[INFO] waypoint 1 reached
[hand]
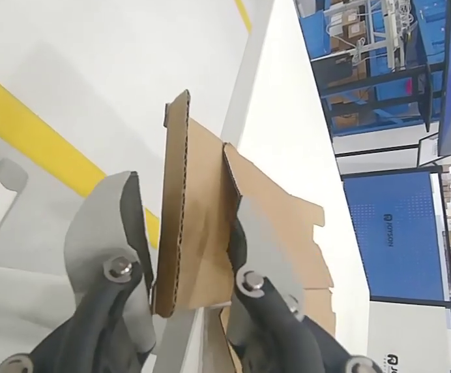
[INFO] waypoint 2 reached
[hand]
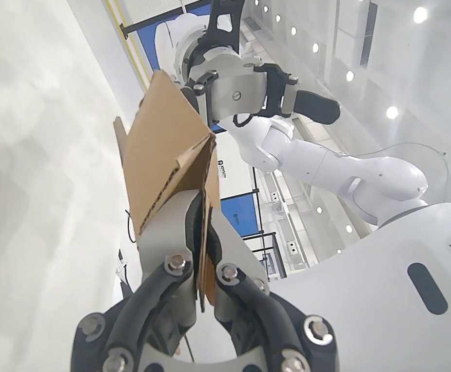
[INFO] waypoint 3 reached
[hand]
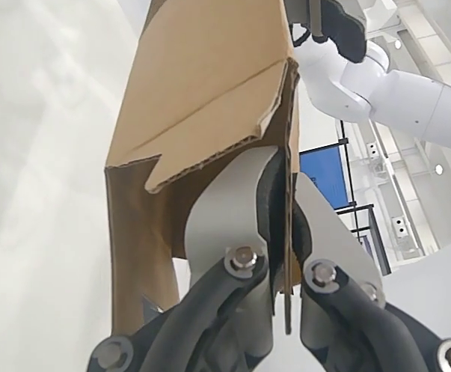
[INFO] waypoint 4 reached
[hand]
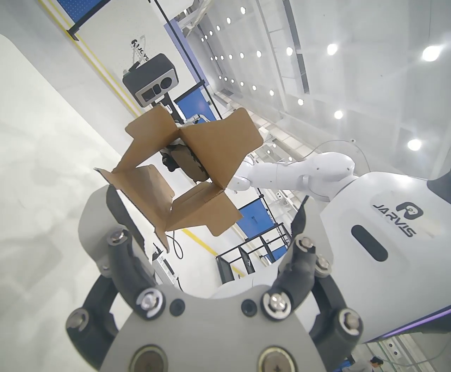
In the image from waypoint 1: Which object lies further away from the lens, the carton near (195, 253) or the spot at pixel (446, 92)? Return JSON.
{"result": "spot at pixel (446, 92)"}
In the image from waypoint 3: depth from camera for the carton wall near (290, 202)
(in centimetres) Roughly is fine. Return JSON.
{"result_cm": 11}
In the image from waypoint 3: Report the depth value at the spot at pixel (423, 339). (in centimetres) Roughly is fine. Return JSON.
{"result_cm": 7}
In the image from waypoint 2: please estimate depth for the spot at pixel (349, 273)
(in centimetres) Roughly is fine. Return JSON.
{"result_cm": 38}
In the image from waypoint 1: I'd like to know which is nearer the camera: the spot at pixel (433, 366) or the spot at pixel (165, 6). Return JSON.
{"result": "spot at pixel (165, 6)"}
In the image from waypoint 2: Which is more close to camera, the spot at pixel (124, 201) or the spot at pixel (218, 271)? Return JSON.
{"result": "spot at pixel (218, 271)"}
